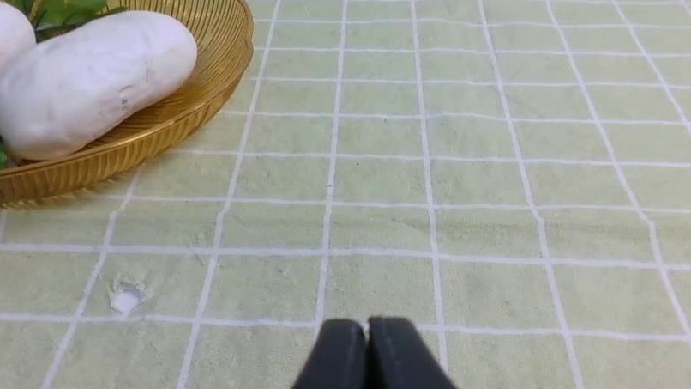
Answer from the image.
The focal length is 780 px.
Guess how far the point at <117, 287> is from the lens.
0.322m
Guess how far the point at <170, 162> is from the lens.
0.392m
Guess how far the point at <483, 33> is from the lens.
0.512m
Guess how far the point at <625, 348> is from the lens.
0.296m
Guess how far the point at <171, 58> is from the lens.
0.413m
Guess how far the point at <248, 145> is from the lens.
0.406m
